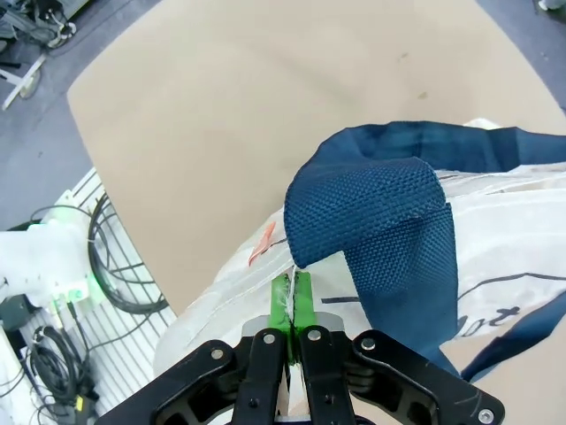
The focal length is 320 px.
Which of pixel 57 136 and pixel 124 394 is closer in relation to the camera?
pixel 124 394

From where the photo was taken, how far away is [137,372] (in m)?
0.543

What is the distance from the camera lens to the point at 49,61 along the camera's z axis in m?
1.534

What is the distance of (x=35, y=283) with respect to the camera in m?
0.429

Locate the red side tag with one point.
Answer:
(263, 243)

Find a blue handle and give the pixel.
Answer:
(380, 222)

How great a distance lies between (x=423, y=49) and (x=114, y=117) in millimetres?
442

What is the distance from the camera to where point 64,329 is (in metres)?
0.547

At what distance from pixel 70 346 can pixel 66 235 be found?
9.58 inches

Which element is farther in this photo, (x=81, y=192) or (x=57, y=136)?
(x=57, y=136)

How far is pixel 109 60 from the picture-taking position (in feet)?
1.377

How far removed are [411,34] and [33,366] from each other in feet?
3.477

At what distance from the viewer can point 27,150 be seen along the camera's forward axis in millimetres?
1535

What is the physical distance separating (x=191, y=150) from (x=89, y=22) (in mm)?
1938

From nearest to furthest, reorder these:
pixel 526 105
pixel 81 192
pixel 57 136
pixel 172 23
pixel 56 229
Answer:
pixel 526 105, pixel 172 23, pixel 56 229, pixel 81 192, pixel 57 136

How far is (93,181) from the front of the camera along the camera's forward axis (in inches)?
22.89

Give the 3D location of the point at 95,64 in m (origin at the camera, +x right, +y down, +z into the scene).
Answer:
(-0.315, -0.257, 0.425)

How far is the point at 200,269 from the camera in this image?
38.7cm

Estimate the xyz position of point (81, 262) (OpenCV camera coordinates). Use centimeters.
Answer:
(-39.8, 8.6, 54.0)
